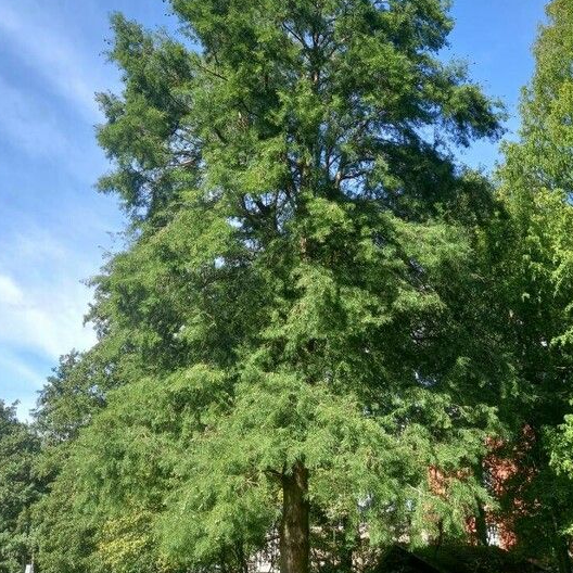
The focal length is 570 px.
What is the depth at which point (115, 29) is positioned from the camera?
13216 mm

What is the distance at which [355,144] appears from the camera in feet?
38.9

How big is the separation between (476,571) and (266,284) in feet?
34.4

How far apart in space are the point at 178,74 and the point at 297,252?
5.16 metres

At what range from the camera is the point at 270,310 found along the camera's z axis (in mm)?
10847

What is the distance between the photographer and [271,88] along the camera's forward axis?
37.8 ft

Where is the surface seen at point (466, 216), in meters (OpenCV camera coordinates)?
(4.07, -1.59, 12.93)

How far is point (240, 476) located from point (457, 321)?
5426 millimetres

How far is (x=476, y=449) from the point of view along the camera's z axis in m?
9.72

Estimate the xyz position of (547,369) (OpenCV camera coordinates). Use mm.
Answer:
(6197, 1970, 13548)

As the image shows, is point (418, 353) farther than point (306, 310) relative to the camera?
Yes

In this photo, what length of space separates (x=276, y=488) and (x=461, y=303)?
5.50 meters

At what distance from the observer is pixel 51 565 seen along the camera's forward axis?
937 inches

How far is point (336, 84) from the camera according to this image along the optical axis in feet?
38.5

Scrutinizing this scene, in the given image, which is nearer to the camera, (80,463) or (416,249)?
(416,249)

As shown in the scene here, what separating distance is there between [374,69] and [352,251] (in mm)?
3510

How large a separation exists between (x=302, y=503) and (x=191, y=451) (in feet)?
8.42

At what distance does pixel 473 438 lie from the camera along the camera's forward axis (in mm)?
9738

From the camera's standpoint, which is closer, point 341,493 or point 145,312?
point 341,493

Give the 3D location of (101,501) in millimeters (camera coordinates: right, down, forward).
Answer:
(-3721, 4333, 11662)

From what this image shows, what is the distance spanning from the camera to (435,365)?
37.1 ft
